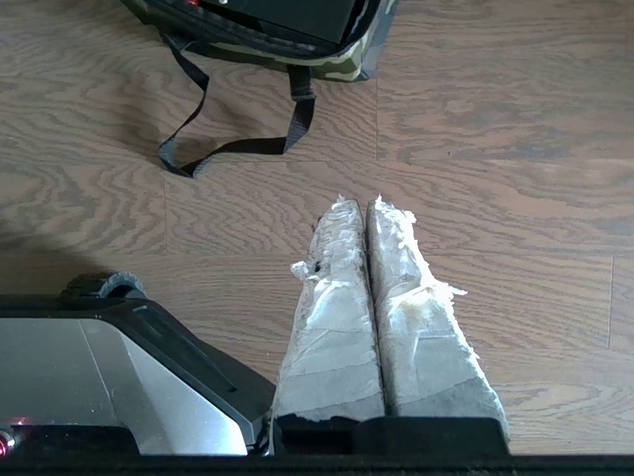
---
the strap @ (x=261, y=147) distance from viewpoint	576 millimetres
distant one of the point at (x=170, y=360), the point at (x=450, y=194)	the point at (x=450, y=194)
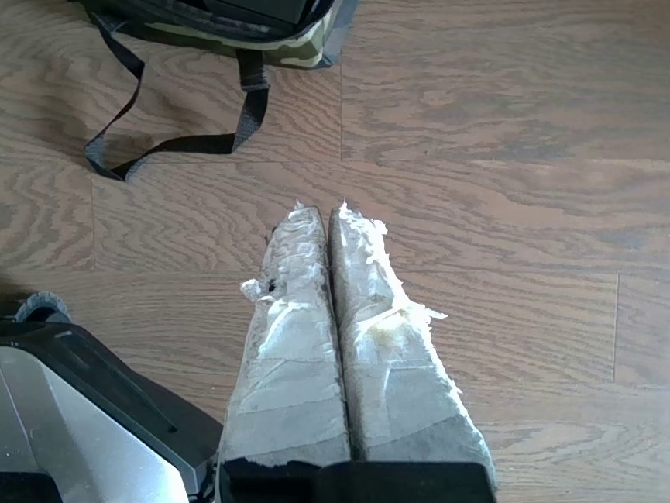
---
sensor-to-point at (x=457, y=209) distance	590 millimetres
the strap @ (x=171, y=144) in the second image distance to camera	566 millimetres
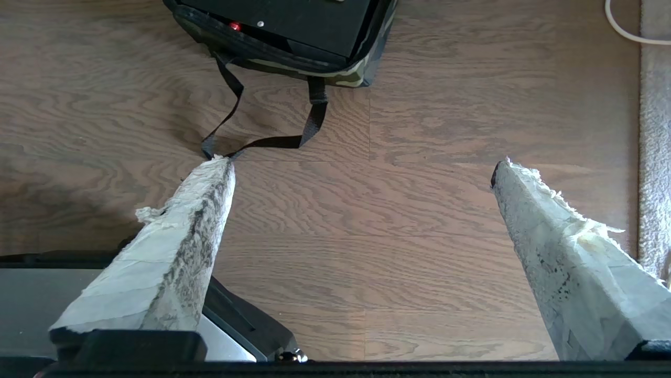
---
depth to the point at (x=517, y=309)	584 millimetres
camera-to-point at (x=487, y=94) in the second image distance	583 millimetres
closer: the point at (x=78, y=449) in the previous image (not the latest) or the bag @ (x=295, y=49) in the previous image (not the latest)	the point at (x=78, y=449) in the previous image (not the latest)
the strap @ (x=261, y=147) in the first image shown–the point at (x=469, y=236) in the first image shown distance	304 millimetres
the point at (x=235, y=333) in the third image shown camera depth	384 millimetres
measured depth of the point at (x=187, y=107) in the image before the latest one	572 millimetres
